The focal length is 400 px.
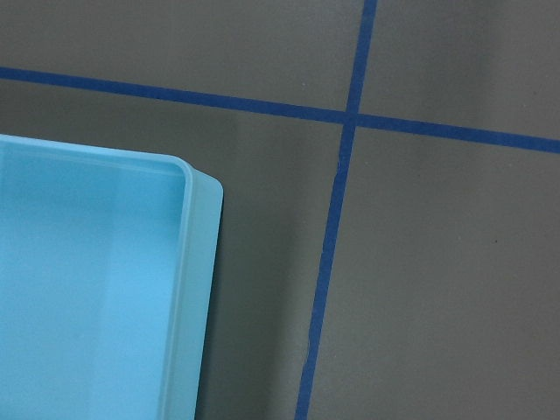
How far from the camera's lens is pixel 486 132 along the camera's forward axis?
323 mm

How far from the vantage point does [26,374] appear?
373 mm

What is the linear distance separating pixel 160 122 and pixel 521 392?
376 mm

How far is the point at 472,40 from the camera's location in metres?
0.322

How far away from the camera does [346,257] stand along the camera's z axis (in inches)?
13.32

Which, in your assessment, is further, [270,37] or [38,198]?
[38,198]

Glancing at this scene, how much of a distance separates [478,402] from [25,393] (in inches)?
15.80

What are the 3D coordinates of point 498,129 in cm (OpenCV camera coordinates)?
(17.4, -6.3, 32.2)

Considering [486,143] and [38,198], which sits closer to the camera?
[486,143]

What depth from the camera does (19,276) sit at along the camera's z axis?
37.2 cm

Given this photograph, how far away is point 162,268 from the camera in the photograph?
1.167ft

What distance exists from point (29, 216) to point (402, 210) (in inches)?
13.08

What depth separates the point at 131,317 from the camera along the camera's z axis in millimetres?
360

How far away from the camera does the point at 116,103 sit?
36.0cm

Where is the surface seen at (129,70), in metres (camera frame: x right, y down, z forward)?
(-0.133, -0.122, 0.357)

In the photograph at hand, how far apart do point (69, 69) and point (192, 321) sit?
25.3 centimetres

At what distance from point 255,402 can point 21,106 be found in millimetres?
341

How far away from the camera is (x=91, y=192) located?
14.24 inches

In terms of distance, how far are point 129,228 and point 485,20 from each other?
34.3 cm

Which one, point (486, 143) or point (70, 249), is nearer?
point (486, 143)

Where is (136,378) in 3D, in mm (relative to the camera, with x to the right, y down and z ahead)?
(-128, 152, 360)
